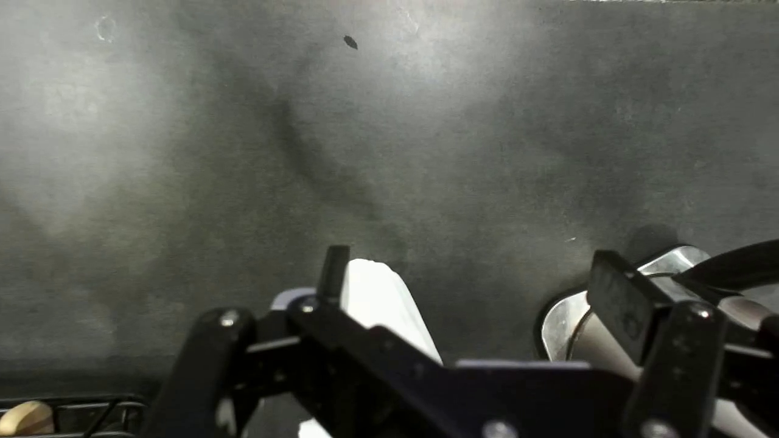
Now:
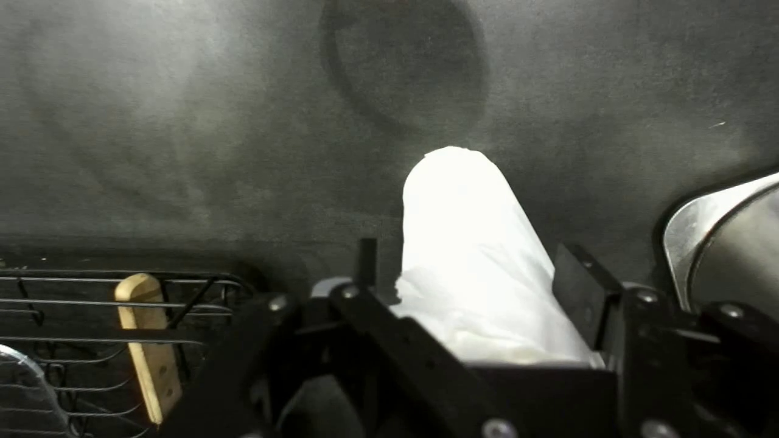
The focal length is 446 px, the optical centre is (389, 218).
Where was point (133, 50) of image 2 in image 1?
[50, 172]
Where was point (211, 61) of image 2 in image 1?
[132, 183]
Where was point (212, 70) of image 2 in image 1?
[132, 191]
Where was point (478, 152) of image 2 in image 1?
[383, 263]
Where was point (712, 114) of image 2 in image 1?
[565, 231]
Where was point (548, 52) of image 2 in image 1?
[436, 182]
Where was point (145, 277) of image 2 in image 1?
[35, 405]
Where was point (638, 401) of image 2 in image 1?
on the gripper
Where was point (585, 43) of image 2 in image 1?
[464, 176]
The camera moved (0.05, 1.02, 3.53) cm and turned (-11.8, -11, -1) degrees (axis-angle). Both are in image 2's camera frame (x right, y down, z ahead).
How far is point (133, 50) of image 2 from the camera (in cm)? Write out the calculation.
Match in image 1: (50, 172)
Lens distortion: small
Corrected for the turn = (50, 172) rotated by (11.8, 11, 1) degrees = (160, 82)
Disparity in y = 82 - 50 = 32 px
Pixels from centre = 82 - 218 = -136 px
Depth = (focal length × move down - pixels from centre × move ahead) / disparity = (446 × 1.02 - (-136) × 3.53) / 32 = (454.92 - (-480.08)) / 32 = 935 / 32 = 29.2 cm
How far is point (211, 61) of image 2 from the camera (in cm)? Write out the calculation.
Match in image 1: (132, 183)
Lens distortion: small
Corrected for the turn = (132, 183) rotated by (11.8, 11, 1) degrees = (230, 91)
Disparity in y = 91 - 61 = 30 px
Pixels from centre = 91 - 218 = -127 px
Depth = (focal length × move down - pixels from centre × move ahead) / disparity = (446 × 1.02 - (-127) × 3.53) / 30 = (454.92 - (-448.31)) / 30 = 903.23 / 30 = 30.1 cm
